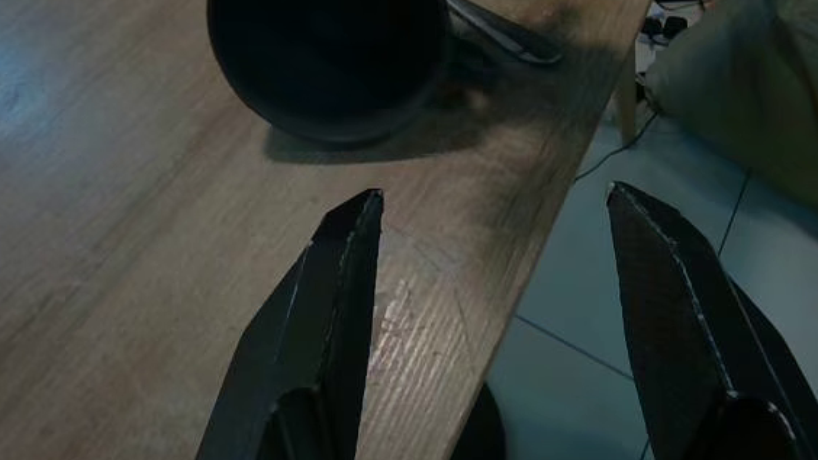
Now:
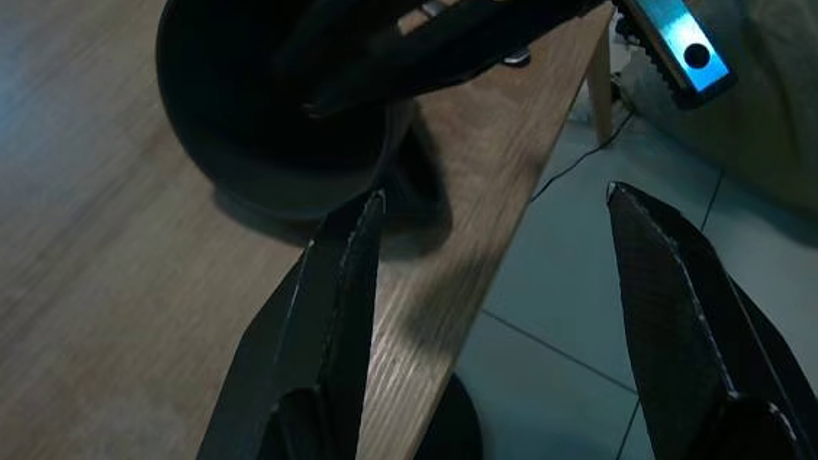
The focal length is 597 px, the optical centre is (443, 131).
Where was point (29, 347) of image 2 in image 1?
[87, 334]
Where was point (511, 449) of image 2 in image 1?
[534, 447]
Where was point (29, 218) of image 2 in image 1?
[83, 212]
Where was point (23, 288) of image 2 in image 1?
[80, 278]
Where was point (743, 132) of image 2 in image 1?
[770, 133]
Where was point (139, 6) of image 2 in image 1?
[181, 8]
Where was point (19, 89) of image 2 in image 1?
[70, 88]
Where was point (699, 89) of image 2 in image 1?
moved
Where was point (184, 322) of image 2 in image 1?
[232, 313]
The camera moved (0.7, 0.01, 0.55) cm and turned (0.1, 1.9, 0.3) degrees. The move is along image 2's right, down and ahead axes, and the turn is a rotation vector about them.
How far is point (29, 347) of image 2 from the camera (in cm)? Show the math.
Same point in image 1: (87, 334)
Lens distortion: small
With the camera's turn undone = (87, 334) rotated by (-0.1, -1.9, -0.3) degrees = (60, 341)
Parallax in x = 60 - 29 = 31 px
Pixels from centre = 60 - 443 = -383 px
Depth = (focal length * move right - pixels from centre * move ahead) / parallax = (597 * 0.7 - (-383) * 0.55) / 31 = (417.9 - (-210.65)) / 31 = 628.55 / 31 = 20.3 cm
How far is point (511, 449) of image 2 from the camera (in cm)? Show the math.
Same point in image 1: (534, 447)
Lens distortion: small
With the camera's turn undone = (534, 447) rotated by (-0.1, -1.9, -0.3) degrees = (516, 446)
Parallax in x = 516 - 511 = 5 px, too small to triangulate
Estimated depth ~ 79.2 cm
